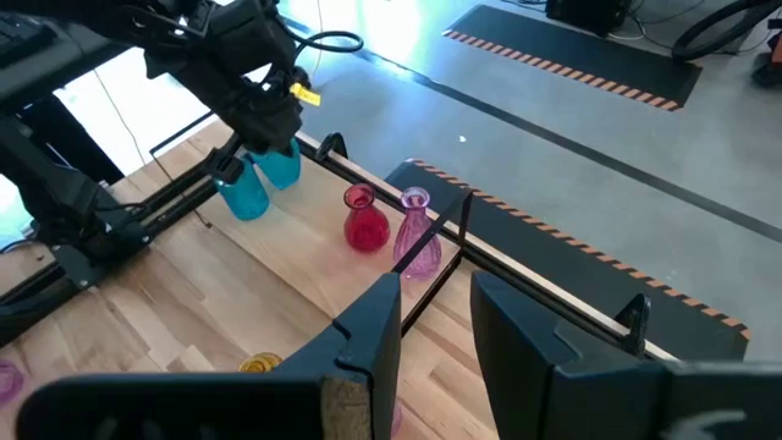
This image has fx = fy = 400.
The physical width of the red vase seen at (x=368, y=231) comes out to 6.0 centimeters.
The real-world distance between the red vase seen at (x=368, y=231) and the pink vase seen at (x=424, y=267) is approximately 9.4 centimeters.
